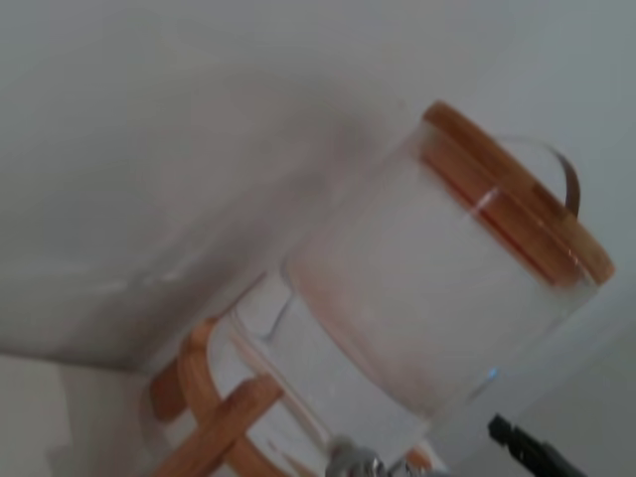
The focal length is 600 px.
estimated depth of point (x=211, y=52):
333 millimetres
3D distance between point (x=321, y=24) and point (x=211, y=52):
71 millimetres
point (x=467, y=342) → point (x=475, y=360) length:
14 millimetres
depth at point (x=467, y=342):
367 millimetres
camera range to point (x=289, y=230):
478 millimetres
